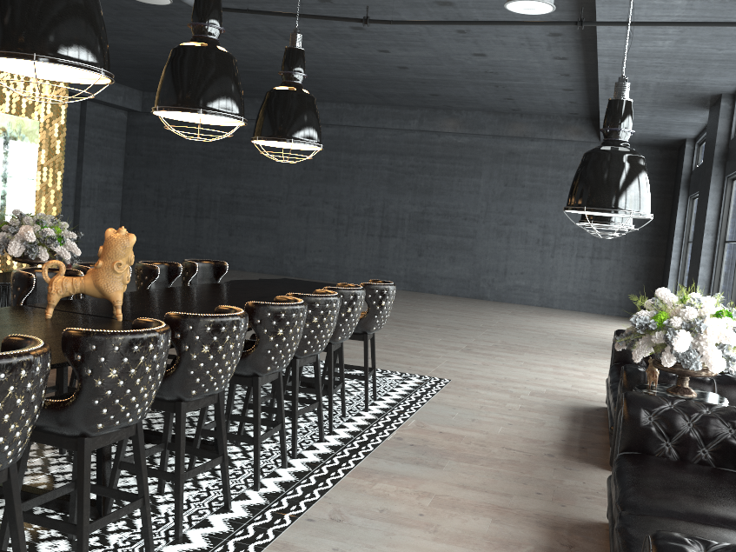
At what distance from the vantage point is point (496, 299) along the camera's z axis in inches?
705

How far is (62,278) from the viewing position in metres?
4.29

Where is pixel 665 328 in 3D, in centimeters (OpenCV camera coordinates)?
(177, 31, 452)

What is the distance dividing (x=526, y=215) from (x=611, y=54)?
878 cm

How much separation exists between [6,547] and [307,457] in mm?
2211

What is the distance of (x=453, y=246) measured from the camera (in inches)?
715

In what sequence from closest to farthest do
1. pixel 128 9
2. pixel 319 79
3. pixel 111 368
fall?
pixel 111 368 < pixel 128 9 < pixel 319 79

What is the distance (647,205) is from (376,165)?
15552 millimetres

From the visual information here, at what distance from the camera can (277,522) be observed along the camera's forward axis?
4.03 meters

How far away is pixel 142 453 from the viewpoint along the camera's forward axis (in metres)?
3.40

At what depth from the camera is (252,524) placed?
3.97 meters

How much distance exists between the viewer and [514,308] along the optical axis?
16773 mm

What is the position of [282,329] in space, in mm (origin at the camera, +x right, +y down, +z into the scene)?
(-485, 308, 4416)

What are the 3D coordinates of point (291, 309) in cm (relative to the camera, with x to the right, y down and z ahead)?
(-44, 19, 443)

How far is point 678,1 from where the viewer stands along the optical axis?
681 centimetres

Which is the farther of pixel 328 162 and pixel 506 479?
pixel 328 162

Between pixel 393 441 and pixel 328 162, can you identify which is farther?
pixel 328 162

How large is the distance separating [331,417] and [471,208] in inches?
503

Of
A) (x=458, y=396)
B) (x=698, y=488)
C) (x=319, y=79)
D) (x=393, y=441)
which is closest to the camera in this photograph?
(x=698, y=488)

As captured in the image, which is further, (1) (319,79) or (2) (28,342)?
(1) (319,79)

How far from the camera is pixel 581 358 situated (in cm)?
1050

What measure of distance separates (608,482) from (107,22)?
36.8 feet

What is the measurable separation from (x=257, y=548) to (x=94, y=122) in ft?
57.8
